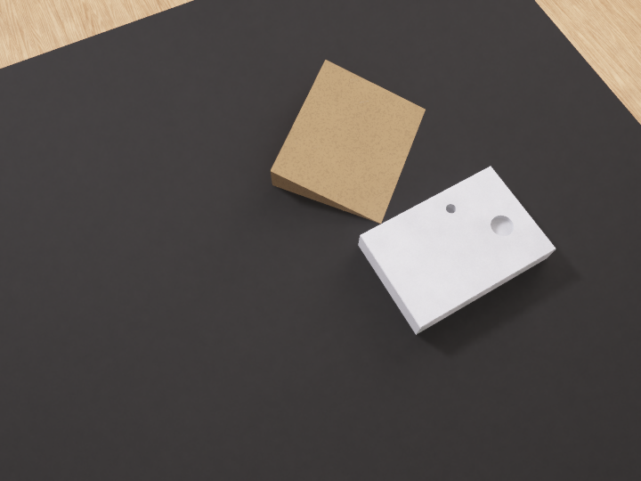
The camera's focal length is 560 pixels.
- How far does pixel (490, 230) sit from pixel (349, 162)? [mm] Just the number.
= 113
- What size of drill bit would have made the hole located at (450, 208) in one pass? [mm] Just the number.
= 7
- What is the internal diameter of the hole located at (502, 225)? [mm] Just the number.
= 16
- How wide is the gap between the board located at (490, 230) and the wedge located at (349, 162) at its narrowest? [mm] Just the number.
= 6
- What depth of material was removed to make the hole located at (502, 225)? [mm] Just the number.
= 4
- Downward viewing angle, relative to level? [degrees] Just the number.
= 67
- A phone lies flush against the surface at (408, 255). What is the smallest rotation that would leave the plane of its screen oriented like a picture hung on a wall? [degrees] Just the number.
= 90
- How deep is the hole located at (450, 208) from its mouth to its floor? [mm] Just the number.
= 6
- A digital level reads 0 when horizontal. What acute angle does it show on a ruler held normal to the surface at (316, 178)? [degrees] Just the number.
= 76
